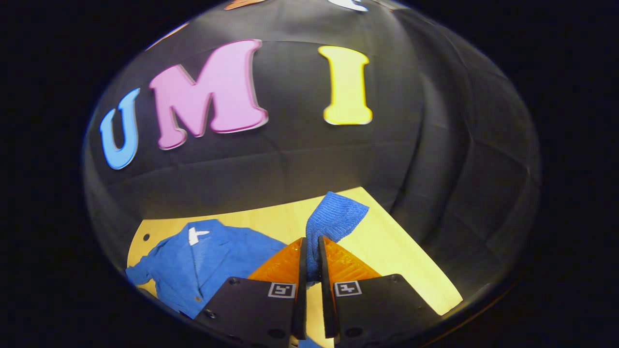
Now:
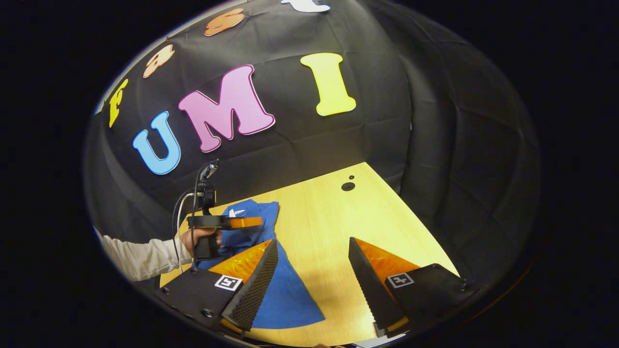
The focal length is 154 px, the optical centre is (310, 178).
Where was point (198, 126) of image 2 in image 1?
[162, 111]
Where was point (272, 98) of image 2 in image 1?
[271, 88]
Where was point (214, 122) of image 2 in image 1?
[183, 108]
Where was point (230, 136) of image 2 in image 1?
[199, 132]
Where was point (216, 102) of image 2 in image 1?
[194, 81]
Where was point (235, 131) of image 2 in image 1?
[207, 126]
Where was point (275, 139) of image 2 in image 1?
[260, 145]
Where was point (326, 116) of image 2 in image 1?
[333, 125]
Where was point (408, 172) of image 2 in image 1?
[401, 200]
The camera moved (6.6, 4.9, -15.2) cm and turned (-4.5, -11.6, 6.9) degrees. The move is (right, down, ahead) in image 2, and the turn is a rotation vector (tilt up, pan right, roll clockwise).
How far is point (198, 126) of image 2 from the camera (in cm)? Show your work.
Match in image 1: (162, 111)
Lens distortion: too large to triangulate
Depth by eye ≈ 46.1 cm
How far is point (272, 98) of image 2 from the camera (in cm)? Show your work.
Match in image 1: (271, 88)
Lens distortion: too large to triangulate
Depth by eye ≈ 46.4 cm
